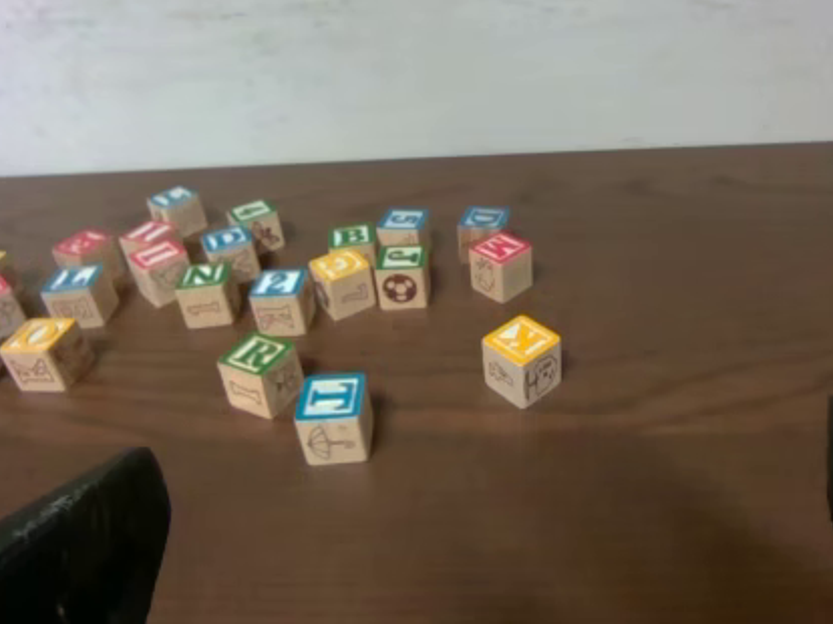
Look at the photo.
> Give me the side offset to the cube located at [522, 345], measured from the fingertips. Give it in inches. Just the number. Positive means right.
0.7
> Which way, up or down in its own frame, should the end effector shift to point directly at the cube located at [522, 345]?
down
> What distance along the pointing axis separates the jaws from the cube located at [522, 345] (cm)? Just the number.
21.3
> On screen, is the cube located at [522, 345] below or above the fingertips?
above
